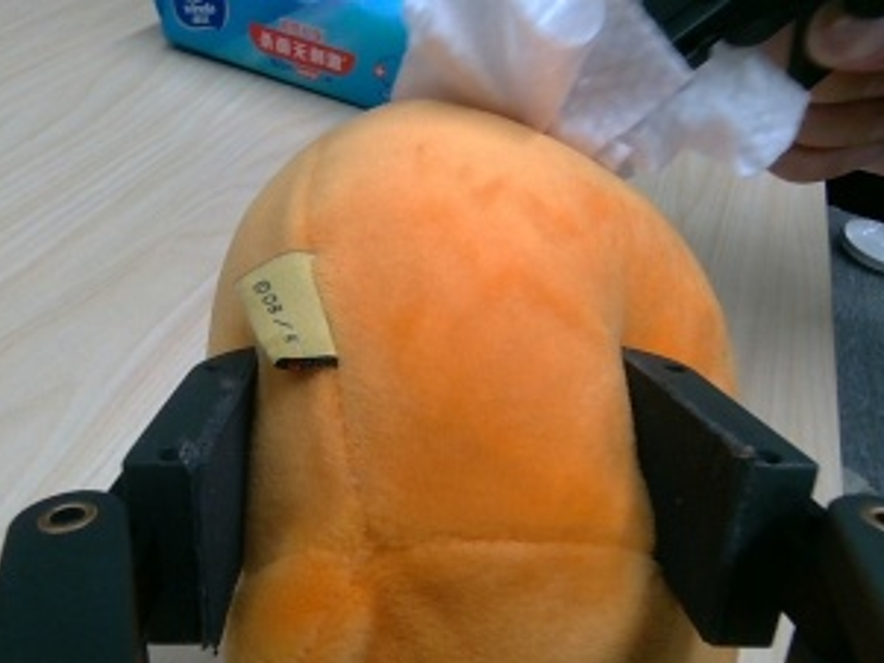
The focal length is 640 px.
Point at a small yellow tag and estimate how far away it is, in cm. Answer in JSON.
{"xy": [289, 309], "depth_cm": 8.5}
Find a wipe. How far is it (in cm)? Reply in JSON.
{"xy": [580, 66], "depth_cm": 11.5}
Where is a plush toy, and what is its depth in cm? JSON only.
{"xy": [474, 426], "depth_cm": 7.9}
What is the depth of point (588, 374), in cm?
8.4
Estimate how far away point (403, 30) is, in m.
0.296
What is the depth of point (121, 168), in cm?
28.2
